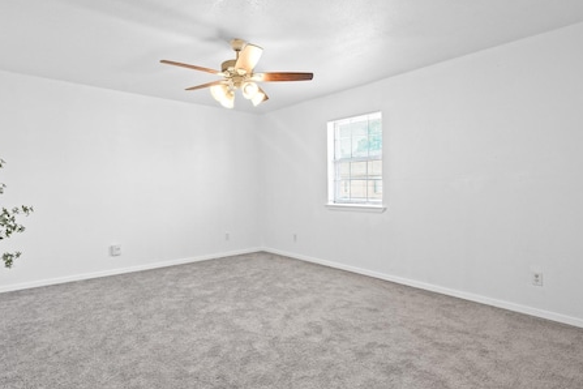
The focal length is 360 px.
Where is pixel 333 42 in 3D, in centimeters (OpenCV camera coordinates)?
(37, -136, 325)

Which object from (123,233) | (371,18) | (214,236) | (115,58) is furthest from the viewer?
(214,236)

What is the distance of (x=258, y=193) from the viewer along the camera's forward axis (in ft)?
20.6

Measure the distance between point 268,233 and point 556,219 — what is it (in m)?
4.09

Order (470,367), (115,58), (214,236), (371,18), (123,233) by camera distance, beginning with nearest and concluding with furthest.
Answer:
(470,367)
(371,18)
(115,58)
(123,233)
(214,236)

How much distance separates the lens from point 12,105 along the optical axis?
394cm

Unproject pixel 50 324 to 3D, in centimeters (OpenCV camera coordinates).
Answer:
(-202, 108, 298)

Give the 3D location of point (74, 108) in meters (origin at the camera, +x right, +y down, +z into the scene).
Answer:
(-2.67, -1.05, 4.36)

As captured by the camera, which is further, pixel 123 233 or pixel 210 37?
pixel 123 233

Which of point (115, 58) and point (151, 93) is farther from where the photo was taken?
point (151, 93)

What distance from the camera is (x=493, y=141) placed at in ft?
11.5

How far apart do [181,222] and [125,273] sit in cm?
105

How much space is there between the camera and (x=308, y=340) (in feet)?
8.87

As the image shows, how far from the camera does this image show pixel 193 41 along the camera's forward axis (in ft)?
10.2

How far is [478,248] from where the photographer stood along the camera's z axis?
363cm

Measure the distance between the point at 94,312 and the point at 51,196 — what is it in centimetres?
175

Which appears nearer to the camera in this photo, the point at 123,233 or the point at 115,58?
the point at 115,58

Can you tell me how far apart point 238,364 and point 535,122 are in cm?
312

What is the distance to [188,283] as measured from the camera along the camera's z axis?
4.20 metres

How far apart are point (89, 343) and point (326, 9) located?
2988mm

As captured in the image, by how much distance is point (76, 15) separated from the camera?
263 centimetres

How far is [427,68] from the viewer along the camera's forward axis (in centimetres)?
397

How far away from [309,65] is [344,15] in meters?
1.16
